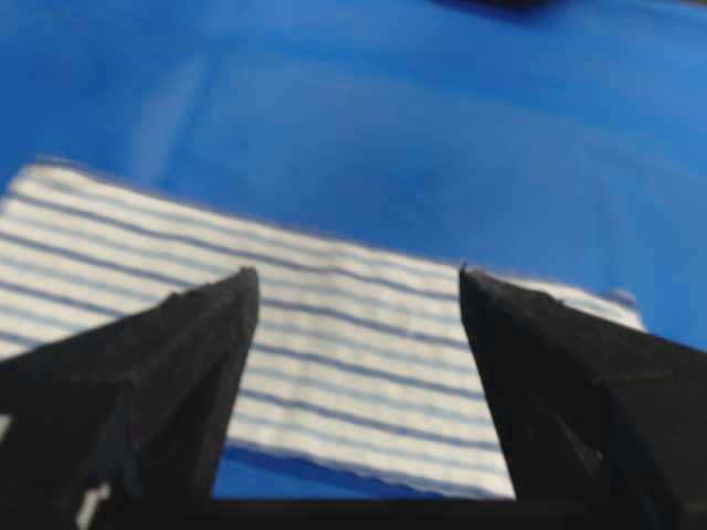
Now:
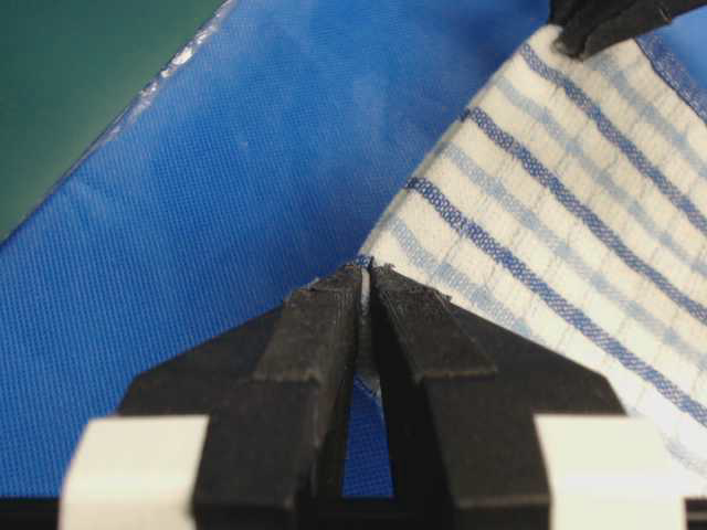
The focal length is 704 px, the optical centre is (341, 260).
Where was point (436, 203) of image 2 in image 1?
out of view
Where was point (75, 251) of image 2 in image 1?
out of view
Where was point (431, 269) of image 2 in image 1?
out of view
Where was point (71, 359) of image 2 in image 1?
out of view
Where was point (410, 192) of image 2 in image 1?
out of view
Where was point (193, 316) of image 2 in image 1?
out of view
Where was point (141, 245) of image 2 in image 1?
out of view
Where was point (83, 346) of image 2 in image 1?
out of view
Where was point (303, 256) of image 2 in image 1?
out of view
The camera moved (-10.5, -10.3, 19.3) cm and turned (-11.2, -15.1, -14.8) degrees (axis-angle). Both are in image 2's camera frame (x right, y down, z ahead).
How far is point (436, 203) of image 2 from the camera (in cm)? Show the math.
Match in image 1: out of view, so can't triangulate
Depth ≈ 19.9 cm
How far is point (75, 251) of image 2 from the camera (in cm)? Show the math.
Match in image 1: out of view, so can't triangulate
Depth ≈ 20.8 cm
